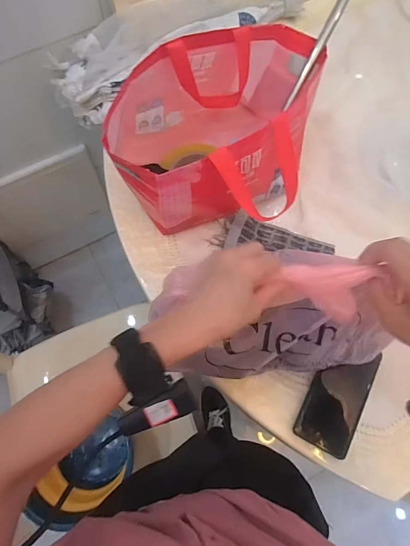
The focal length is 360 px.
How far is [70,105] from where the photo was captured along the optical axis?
692mm

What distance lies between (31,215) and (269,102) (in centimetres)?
89.9

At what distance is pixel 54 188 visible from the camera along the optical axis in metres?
1.20

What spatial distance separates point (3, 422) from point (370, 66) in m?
0.92

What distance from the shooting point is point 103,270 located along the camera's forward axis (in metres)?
1.41

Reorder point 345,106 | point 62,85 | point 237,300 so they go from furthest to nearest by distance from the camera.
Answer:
1. point 345,106
2. point 62,85
3. point 237,300

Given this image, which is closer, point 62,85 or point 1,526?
point 1,526

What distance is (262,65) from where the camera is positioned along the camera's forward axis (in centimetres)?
64.1

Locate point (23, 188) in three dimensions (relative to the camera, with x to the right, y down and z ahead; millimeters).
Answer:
(-581, -269, 1117)

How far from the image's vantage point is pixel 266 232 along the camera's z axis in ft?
1.94

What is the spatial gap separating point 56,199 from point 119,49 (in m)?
0.67

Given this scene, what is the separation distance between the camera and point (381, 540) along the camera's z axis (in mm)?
1193

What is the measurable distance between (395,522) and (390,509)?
0.118ft

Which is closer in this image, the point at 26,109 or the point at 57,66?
the point at 57,66

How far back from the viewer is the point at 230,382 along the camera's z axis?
0.52m

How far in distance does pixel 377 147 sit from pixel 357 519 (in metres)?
1.18

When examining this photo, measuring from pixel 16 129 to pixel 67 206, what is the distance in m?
0.32

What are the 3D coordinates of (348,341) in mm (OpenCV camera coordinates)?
(168, 80, 423)

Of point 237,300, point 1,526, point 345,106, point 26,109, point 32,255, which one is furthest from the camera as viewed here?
point 32,255

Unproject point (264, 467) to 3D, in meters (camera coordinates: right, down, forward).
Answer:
(0.198, 0.654, 1.205)

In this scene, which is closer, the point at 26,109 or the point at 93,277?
the point at 26,109

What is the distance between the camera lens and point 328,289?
14.35 inches

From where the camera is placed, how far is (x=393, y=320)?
1.074ft
